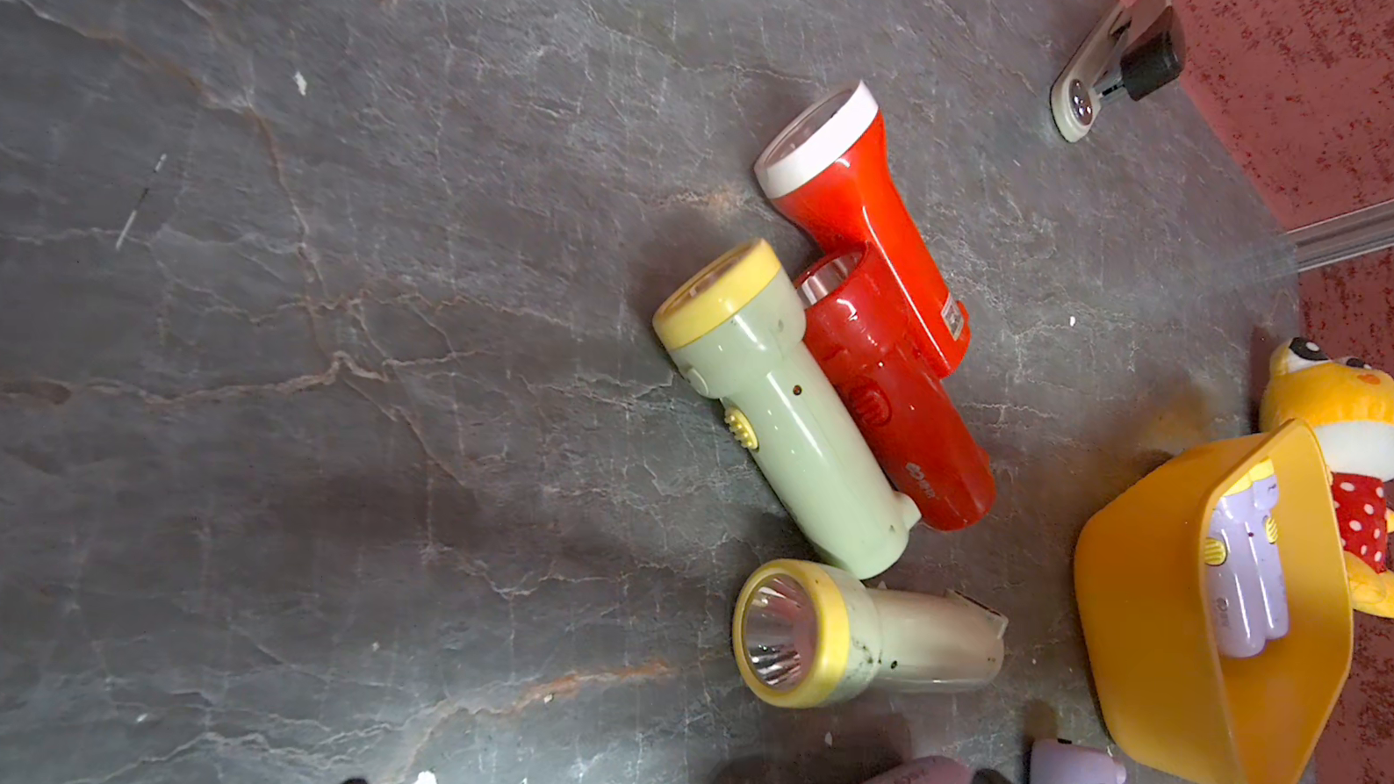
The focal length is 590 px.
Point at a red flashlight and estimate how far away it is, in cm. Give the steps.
Position in the image: (931, 456)
Opposite edges: (822, 258), (962, 526)
Size in the image = √((962 − 822)² + (526 − 258)²) = 302 px
Physical size ≈ 12.2 cm
Depth = focal length × physical size / size in the image = 590 × 12.2 / 302 = 23.8 cm
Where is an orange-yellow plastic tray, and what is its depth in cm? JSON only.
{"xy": [1217, 720], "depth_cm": 28.5}
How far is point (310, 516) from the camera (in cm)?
15.3
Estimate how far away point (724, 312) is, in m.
0.179
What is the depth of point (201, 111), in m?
0.149
